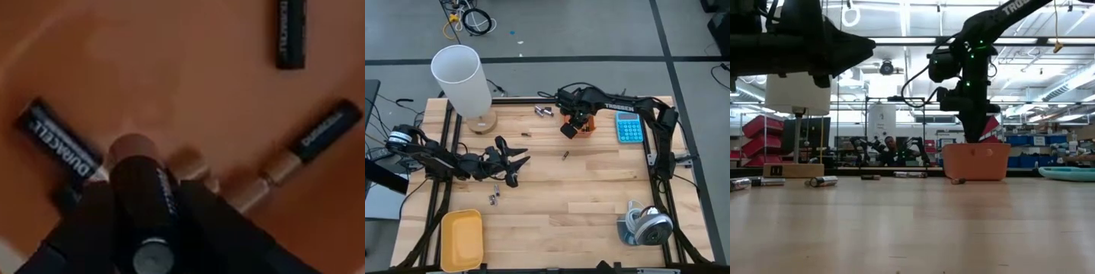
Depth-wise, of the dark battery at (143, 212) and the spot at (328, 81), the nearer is the dark battery at (143, 212).
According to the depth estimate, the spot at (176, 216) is 91 millimetres from the camera.
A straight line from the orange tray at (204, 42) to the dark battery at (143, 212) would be 108 millimetres long.
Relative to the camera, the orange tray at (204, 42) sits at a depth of 186 millimetres.
